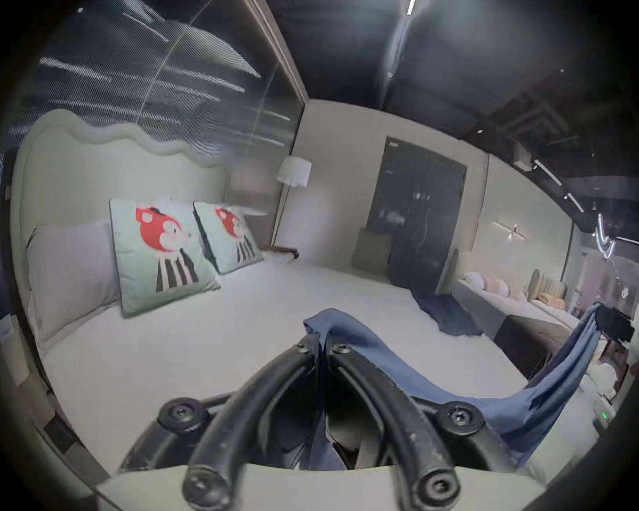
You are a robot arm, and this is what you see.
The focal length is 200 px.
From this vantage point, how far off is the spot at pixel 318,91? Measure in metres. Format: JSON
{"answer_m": 2.57}
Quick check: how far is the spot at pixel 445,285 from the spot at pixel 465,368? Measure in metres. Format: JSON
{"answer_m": 2.70}
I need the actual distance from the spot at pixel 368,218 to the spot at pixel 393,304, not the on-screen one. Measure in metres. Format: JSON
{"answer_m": 2.05}
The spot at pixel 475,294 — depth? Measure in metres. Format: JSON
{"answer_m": 1.97}
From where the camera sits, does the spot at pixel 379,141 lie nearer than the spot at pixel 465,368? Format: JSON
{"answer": false}
